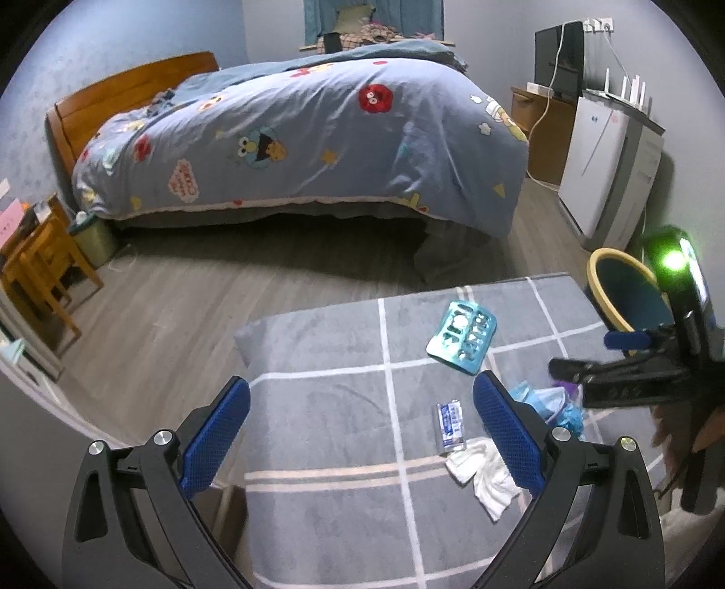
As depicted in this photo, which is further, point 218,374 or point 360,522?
point 218,374

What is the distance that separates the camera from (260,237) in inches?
35.95

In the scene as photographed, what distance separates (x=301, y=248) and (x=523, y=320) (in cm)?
68.3

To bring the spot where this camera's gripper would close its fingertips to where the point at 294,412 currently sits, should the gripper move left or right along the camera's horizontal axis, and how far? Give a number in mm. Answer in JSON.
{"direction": "left", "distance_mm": 74}

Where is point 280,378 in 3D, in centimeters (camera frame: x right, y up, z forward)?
(-9.7, -9.4, 31.1)

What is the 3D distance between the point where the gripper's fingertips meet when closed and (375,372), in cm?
19.1

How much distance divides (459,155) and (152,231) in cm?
136.8

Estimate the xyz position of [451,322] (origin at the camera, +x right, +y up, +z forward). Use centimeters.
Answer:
(11.4, -3.0, 34.5)

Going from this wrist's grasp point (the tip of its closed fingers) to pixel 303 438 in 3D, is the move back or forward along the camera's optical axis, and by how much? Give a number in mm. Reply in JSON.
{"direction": "forward", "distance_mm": 131}

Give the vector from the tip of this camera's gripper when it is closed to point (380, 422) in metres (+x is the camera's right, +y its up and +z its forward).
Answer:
(0.019, -0.095, 0.142)

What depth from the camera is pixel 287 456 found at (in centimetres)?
24.8

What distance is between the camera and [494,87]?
6.678ft

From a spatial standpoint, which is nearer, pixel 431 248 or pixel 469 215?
pixel 469 215

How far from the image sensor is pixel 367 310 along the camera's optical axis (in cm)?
37.4

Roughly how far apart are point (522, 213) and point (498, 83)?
2.267 m

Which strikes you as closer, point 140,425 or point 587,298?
point 587,298

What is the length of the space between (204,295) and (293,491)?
690 mm

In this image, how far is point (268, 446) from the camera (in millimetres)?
255

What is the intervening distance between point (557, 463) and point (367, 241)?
839mm

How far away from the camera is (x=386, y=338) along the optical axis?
34.4 centimetres

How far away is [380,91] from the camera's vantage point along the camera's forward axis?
0.479 meters

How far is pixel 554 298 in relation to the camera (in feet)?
1.196

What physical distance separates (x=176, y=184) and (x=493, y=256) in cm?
106.3

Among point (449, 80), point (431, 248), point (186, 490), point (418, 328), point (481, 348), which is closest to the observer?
point (186, 490)

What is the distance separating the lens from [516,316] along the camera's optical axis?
351 millimetres

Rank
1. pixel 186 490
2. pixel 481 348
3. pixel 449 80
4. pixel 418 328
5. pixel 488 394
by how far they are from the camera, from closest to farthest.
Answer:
1. pixel 186 490
2. pixel 488 394
3. pixel 481 348
4. pixel 418 328
5. pixel 449 80

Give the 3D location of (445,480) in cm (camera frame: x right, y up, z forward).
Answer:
(8.1, -17.8, 22.4)
